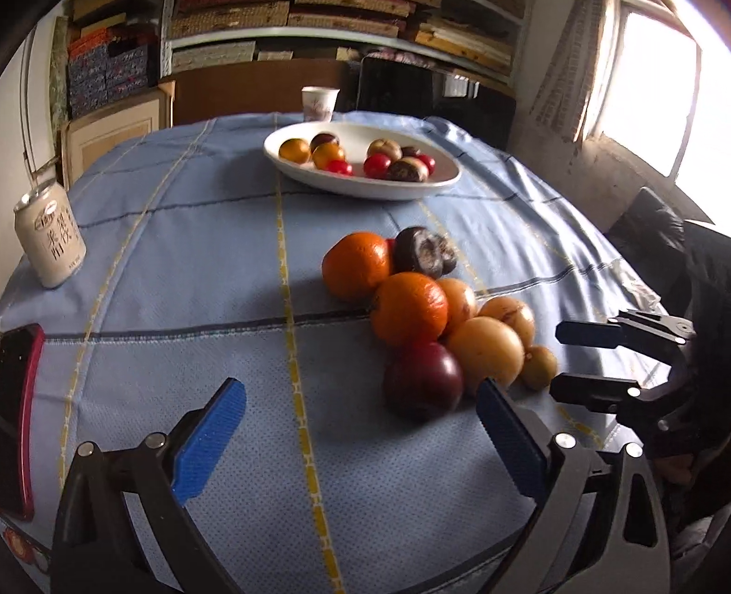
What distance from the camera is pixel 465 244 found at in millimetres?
273

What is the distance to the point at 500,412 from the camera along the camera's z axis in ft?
0.282

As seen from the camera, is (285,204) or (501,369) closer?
(501,369)

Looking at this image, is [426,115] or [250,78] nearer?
[250,78]

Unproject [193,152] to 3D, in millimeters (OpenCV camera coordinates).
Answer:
(-277, -237, 357)

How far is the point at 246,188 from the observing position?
0.283 metres

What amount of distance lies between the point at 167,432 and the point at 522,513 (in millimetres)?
186

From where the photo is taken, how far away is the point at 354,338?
0.174 meters

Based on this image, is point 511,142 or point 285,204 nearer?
point 285,204

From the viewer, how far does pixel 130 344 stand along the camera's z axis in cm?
13.8

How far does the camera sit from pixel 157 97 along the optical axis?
2.476ft

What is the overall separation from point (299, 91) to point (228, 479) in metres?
1.425

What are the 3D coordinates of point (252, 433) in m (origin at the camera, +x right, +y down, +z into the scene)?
(-0.056, 0.067, 0.121)

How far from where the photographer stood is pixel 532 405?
0.148 meters

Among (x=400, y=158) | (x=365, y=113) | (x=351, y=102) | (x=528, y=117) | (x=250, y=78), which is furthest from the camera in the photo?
(x=528, y=117)

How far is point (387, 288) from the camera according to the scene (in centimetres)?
15.4

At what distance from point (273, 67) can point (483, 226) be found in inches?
49.70

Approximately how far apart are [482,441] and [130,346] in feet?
0.725

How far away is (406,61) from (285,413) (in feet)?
5.283

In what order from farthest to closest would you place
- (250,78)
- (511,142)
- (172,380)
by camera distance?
(511,142) → (250,78) → (172,380)

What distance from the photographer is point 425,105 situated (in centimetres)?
118.9

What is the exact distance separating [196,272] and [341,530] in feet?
0.635

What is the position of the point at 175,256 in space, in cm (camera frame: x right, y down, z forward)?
(-15.7, -3.4, 19.7)
